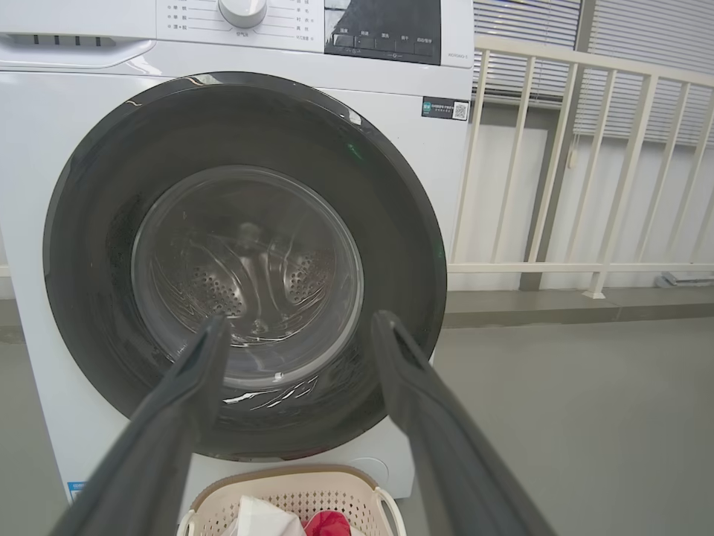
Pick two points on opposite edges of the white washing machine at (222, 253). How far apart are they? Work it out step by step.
Real size ≈ 54.1 cm
Endpoints: (7, 253), (448, 253)
Apparent size = 448 - 7 = 441 px
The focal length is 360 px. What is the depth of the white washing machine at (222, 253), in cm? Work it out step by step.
Depth = focal length × real size / apparent size = 360 × 54.1 / 441 = 44.2 cm
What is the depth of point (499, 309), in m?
1.556
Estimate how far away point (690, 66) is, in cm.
153.3
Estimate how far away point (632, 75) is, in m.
1.442
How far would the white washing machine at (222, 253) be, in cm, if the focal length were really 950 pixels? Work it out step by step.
Depth = focal length × real size / apparent size = 950 × 54.1 / 441 = 116.5 cm
